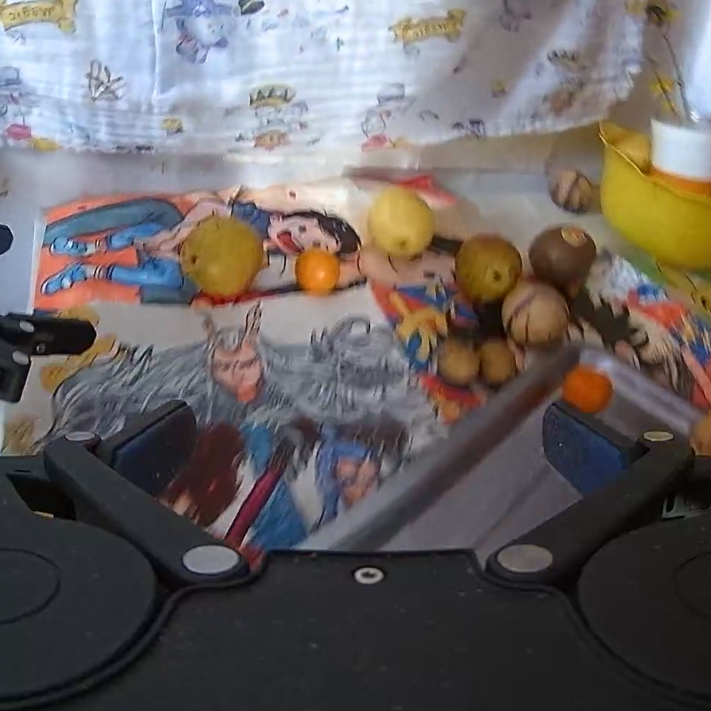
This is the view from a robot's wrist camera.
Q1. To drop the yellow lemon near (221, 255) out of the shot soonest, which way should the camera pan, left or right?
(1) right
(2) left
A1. 1

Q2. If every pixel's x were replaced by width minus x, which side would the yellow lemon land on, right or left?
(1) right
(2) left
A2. 1

